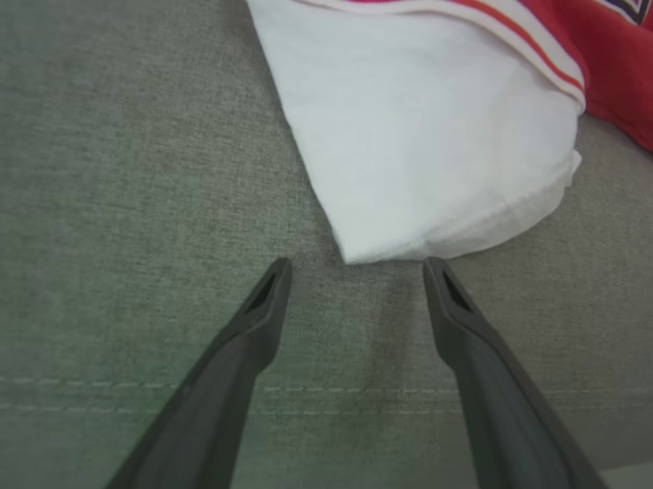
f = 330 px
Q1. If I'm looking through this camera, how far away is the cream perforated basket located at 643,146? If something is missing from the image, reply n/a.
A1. n/a

Q2. Tell me the distance from the viewpoint to the white sleeve located at 435,136. If something is missing from the image, reply n/a.
A2. Approximately 11.1cm.

